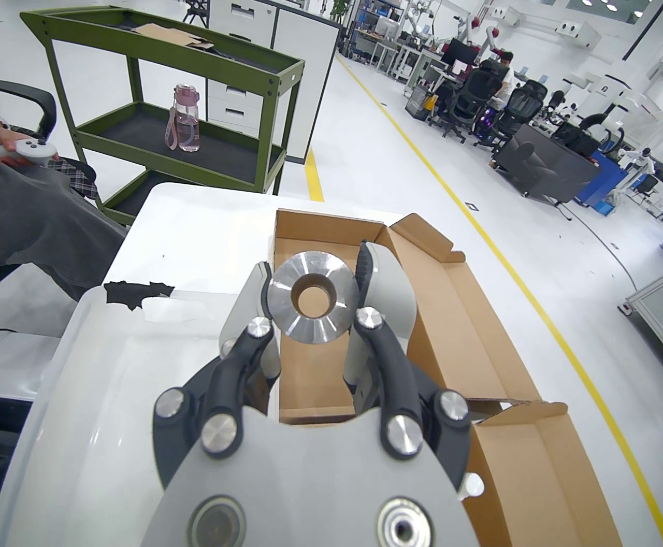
**Where along the depth axis is the point at <591, 255>, counting from the camera, in m?**
About 2.44 m

**Distance of the point at <536, 205> relative to the point at <60, 124>, in m?**
About 4.50 m

**Along the viewing direction, how far away is the point at <206, 233>, in m?**
About 0.45 m

**Are the camera and the point at <536, 205> separated by more than 5 m?**
No

**What depth does the camera see the point at <479, 169> at, in m?**
About 3.07 m

